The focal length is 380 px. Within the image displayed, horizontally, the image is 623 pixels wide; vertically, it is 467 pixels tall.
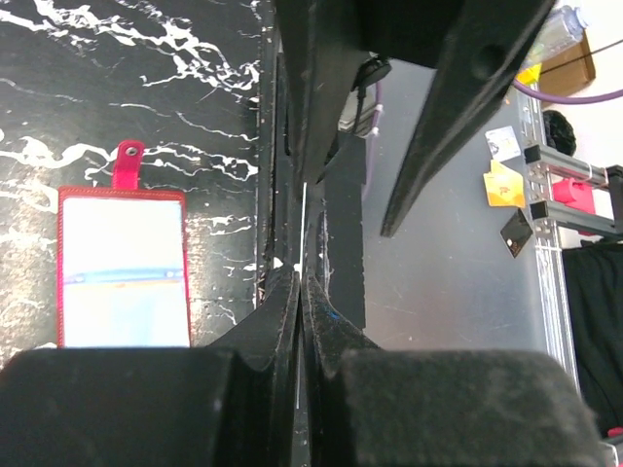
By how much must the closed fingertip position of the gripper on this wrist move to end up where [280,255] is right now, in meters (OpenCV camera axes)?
(-0.024, 0.002, 0.266)

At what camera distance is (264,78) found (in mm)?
442

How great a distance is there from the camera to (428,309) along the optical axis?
0.51 meters

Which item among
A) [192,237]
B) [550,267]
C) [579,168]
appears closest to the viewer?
[192,237]

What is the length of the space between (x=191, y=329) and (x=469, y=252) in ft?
1.38

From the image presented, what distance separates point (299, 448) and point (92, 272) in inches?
10.74

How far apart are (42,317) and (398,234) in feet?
1.30

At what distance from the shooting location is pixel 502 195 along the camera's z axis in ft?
2.10

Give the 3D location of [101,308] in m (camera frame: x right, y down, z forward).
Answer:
(-0.168, 0.060, 0.313)

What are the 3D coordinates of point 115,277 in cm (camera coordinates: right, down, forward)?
(-16.0, 3.5, 32.1)

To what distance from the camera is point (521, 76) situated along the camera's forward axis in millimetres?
712

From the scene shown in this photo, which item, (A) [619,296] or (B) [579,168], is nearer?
(B) [579,168]

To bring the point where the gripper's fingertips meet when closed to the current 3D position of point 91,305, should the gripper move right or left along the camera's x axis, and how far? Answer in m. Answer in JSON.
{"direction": "left", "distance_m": 0.173}

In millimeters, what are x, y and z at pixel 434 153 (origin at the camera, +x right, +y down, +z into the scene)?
(46, -30, 135)

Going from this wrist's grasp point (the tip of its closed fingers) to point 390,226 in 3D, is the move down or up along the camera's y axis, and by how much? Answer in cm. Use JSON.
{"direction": "up", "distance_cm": 2.2}

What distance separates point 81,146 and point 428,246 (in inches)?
16.89

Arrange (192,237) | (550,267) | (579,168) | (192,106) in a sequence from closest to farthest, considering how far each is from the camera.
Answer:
(192,237), (192,106), (550,267), (579,168)

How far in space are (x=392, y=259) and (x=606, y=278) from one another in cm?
65.2

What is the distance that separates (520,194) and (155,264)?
0.62 m

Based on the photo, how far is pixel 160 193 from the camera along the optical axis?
35.3 cm

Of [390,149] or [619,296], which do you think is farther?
[619,296]

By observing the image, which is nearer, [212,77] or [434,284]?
[212,77]

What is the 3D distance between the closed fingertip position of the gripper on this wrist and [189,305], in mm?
232

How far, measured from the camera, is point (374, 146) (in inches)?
20.10

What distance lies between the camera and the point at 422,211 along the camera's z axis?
0.54 meters

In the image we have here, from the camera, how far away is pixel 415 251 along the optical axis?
1.687 ft

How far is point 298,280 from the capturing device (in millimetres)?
132
